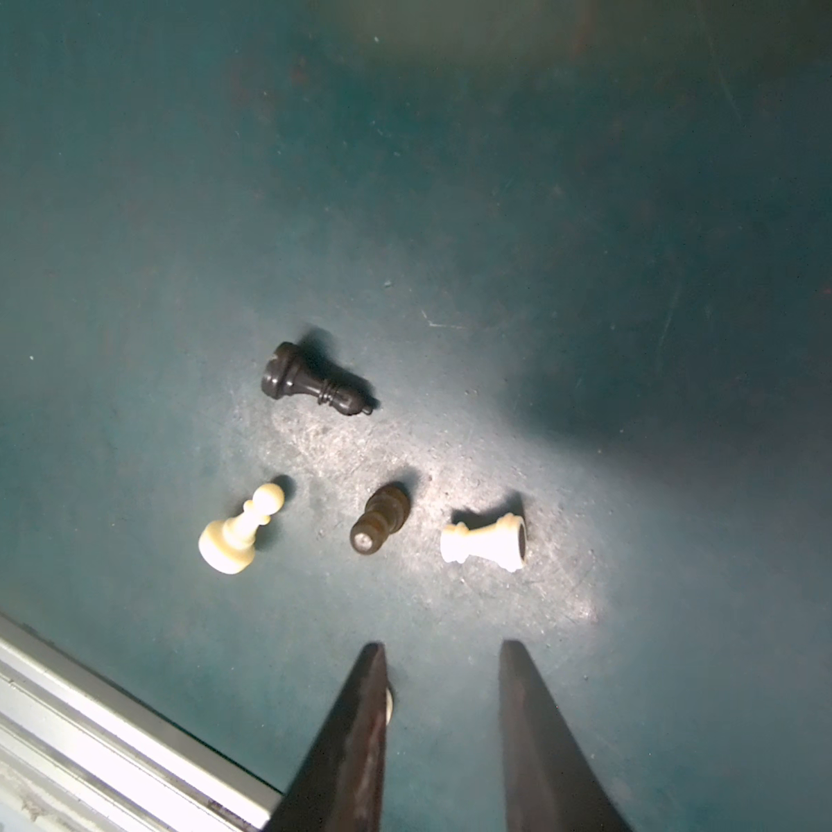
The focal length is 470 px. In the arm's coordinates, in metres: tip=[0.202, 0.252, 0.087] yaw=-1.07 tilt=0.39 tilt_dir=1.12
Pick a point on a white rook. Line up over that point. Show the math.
White rook: pixel (487, 542)
Where the gripper would land: (477, 535)
Offset right in the image ≈ 0.004 m
Offset up in the image ≈ -0.002 m
Image right, in the arm's axes = (cos(yaw), sin(yaw)) = (cos(-1.07), sin(-1.07)) = (0.480, -0.877)
Image up, in the arm's axes = (-sin(yaw), cos(yaw)) = (0.877, 0.480)
Move = offset right × image right + offset up × image up = 0.004 × (0.480, -0.877) + (-0.002) × (0.877, 0.480) = (0.000, -0.004) m
Target = tip + move = (0.202, 0.252) + (0.000, -0.004) = (0.202, 0.248) m
Distance to move = √(0.000² + (-0.004)²) = 0.004 m
Lined up before the move (within 0.02 m)? 0.004 < 0.02, so yes
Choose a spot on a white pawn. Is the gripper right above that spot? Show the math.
White pawn: pixel (240, 535)
Where the gripper would land: (477, 535)
Offset right in the image ≈ -0.091 m
Offset up in the image ≈ -0.007 m
Image right, in the arm's axes = (cos(yaw), sin(yaw)) = (cos(-1.07), sin(-1.07)) = (0.480, -0.877)
Image up, in the arm's axes = (-sin(yaw), cos(yaw)) = (0.877, 0.480)
Move = offset right × image right + offset up × image up = -0.091 × (0.480, -0.877) + (-0.007) × (0.877, 0.480) = (-0.050, 0.076) m
Target = tip + move = (0.202, 0.252) + (-0.050, 0.076) = (0.152, 0.328) m
Distance to move = √((-0.050)² + 0.076²) = 0.091 m
Lined up (within 0.02 m)? 0.091 ≥ 0.02, so no
